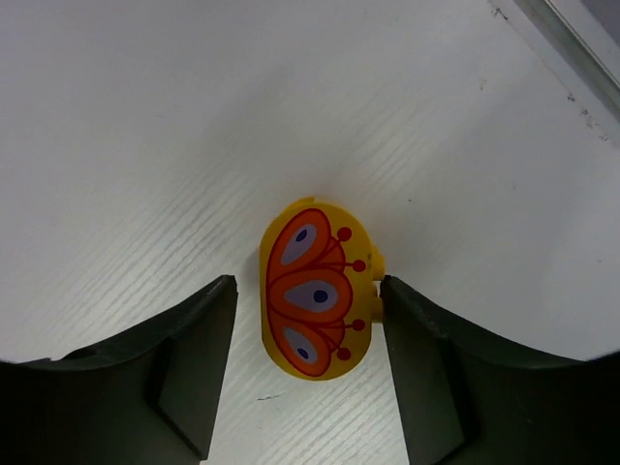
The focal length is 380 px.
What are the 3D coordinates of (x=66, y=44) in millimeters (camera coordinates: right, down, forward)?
(-96, -75, 151)

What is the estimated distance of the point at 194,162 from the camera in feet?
0.51

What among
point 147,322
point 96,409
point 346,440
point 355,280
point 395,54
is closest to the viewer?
point 96,409

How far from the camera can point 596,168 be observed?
15.1 centimetres

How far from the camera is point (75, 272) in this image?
16.5 centimetres

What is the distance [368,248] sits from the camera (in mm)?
127

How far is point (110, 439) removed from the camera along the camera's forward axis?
0.209ft

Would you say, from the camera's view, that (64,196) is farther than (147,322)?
Yes

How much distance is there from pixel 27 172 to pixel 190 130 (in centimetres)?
7.3

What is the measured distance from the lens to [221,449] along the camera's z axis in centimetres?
17.6

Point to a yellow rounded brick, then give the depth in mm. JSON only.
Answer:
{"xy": [315, 300], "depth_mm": 128}

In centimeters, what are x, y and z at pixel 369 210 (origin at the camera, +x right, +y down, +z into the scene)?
(2.6, -0.8, 15.7)

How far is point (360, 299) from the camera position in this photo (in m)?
0.13

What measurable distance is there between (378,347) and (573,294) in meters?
0.09

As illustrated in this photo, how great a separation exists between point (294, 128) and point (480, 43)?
0.08m

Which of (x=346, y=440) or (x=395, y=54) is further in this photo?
(x=346, y=440)

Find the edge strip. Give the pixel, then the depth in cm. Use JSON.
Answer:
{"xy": [572, 44], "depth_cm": 15.0}

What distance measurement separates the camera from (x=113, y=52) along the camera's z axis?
0.495 feet

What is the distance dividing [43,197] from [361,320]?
142 mm
